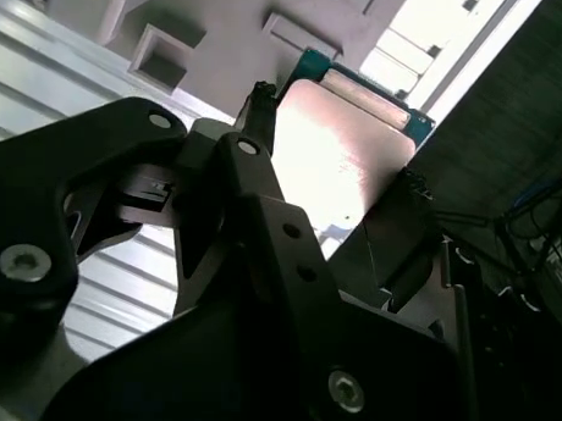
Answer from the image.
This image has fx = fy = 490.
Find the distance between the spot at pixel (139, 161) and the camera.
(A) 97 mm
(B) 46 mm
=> A
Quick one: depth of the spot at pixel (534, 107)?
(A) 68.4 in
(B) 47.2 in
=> B
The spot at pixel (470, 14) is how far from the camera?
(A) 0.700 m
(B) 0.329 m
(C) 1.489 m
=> B
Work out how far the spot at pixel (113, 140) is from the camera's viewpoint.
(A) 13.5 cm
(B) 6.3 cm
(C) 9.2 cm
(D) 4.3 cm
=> C
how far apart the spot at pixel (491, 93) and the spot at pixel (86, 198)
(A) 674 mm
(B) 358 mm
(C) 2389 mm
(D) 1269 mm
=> D
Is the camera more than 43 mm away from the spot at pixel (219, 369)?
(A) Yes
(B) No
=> A
